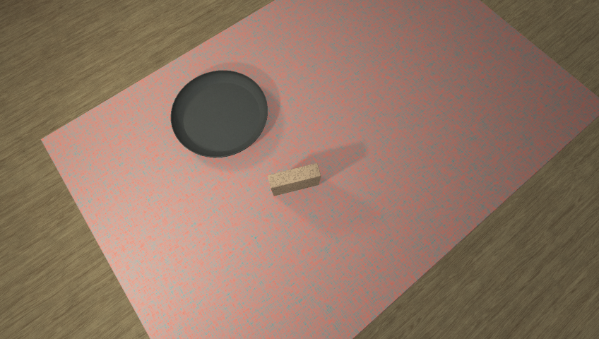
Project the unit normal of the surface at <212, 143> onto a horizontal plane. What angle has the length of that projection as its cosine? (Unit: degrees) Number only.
90
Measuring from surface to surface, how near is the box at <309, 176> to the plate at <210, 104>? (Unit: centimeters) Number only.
10
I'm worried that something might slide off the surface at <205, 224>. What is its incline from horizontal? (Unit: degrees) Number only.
0
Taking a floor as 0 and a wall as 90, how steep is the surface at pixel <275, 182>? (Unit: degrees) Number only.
1
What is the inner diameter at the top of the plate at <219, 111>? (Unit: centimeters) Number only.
23
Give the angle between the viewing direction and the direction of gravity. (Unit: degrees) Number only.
17
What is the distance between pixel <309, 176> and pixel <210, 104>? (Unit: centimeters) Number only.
33
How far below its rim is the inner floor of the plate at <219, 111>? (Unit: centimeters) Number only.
2
